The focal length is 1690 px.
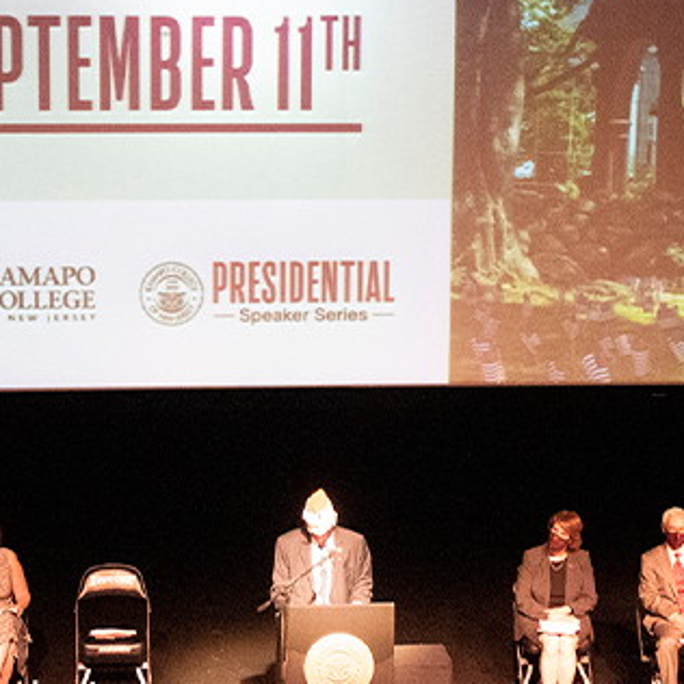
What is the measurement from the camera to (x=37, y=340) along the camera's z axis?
872cm

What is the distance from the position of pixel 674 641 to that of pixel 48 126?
3.94 m

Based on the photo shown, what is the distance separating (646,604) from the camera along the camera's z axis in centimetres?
751

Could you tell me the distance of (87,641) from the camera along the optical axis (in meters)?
7.53

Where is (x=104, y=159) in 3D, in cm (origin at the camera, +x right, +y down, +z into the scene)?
(-120, -93, 857)

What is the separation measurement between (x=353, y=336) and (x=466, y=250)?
740 mm

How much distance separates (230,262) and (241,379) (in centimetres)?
62

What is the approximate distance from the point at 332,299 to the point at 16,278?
1.63 metres

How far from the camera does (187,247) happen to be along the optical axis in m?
8.69

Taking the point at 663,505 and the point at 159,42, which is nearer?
the point at 159,42

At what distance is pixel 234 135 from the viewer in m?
8.62

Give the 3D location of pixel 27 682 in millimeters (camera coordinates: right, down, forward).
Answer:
(-1412, 1528, 7553)

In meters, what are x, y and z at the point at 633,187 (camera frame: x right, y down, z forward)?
(1.51, -0.80, 8.80)

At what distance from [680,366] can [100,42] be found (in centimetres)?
344

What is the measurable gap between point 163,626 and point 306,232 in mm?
2161

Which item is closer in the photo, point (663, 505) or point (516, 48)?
point (516, 48)

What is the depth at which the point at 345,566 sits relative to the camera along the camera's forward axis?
7.23 m

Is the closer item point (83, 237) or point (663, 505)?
point (83, 237)

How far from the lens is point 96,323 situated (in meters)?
8.73

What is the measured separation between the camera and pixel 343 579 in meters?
7.23

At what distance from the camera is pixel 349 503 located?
32.8ft
